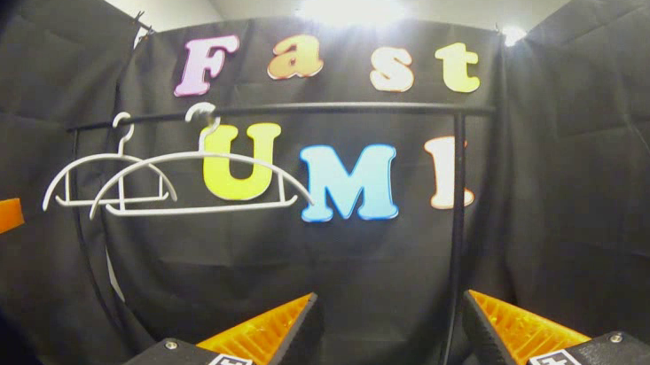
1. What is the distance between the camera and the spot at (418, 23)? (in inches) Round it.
42
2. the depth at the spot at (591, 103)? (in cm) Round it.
50
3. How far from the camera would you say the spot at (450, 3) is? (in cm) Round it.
200
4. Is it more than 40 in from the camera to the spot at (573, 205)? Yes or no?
No.
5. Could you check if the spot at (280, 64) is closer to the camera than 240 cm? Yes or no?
Yes.
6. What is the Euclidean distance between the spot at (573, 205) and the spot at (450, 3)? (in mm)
2534
